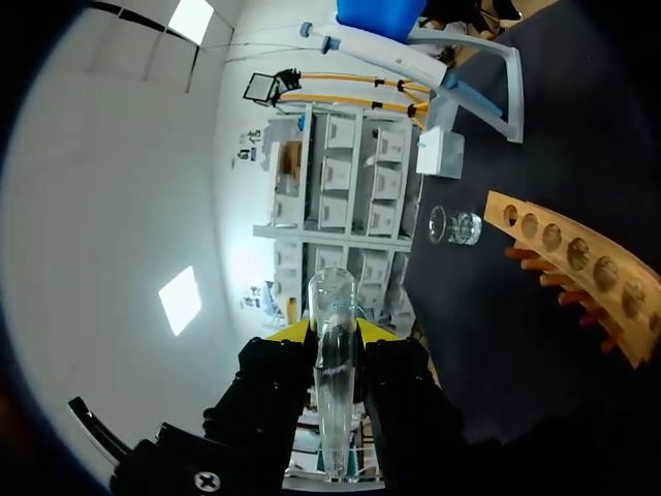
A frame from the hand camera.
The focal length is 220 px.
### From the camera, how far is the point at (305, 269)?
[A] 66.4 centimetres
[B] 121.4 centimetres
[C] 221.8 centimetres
[C] 221.8 centimetres

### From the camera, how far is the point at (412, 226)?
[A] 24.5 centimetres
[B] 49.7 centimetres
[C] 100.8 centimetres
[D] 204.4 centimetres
[D] 204.4 centimetres

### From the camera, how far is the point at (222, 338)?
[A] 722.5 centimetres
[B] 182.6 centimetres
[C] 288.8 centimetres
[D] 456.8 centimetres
[C] 288.8 centimetres

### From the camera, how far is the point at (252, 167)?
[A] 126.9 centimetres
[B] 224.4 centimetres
[B] 224.4 centimetres

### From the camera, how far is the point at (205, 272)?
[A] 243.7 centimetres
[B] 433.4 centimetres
[A] 243.7 centimetres

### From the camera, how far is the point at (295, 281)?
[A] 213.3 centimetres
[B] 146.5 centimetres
[A] 213.3 centimetres

